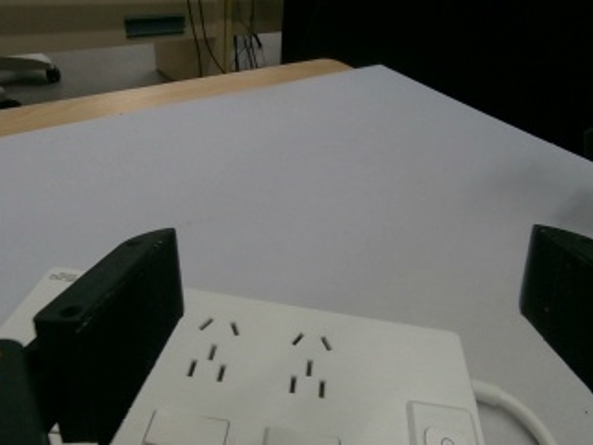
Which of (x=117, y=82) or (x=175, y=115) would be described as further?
(x=117, y=82)

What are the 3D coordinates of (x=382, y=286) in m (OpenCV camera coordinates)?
(0.055, 0.041, 0.256)

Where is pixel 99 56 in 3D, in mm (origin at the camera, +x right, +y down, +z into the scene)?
(-968, -815, 1992)

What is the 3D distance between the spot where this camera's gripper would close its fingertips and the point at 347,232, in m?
0.183

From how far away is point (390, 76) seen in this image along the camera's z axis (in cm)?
57.4

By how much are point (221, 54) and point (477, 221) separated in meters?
1.449

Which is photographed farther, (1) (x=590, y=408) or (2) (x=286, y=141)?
(2) (x=286, y=141)

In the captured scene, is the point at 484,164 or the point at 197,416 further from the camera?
the point at 484,164

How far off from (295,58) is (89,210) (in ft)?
4.429

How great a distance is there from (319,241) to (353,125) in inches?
7.83

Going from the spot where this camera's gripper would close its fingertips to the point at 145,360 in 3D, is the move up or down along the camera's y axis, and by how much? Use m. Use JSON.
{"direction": "down", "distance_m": 0.021}

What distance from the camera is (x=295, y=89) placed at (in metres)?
0.490

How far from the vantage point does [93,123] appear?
14.47 inches

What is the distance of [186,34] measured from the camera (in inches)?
56.41

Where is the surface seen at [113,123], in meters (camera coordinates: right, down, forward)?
(-0.166, -0.091, 0.371)

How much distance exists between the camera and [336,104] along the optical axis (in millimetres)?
471

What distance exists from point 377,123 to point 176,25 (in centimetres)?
121.4

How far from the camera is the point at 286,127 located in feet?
1.345

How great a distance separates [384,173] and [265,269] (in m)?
0.167

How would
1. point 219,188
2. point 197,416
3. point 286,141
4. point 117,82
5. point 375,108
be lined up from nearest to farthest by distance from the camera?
point 197,416 < point 219,188 < point 286,141 < point 375,108 < point 117,82

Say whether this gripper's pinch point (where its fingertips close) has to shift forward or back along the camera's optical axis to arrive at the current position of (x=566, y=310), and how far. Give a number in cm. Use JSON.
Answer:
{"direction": "back", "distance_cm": 3.0}

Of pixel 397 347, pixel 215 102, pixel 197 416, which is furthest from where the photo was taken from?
pixel 215 102

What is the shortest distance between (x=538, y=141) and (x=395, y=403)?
41.8cm

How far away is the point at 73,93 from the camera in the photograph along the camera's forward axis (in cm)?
165.7

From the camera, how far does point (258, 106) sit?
0.439 meters

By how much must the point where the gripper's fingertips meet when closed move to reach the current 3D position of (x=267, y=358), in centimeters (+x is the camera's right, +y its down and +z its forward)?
(-2.6, 5.4, 6.8)

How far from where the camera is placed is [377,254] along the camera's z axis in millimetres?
279
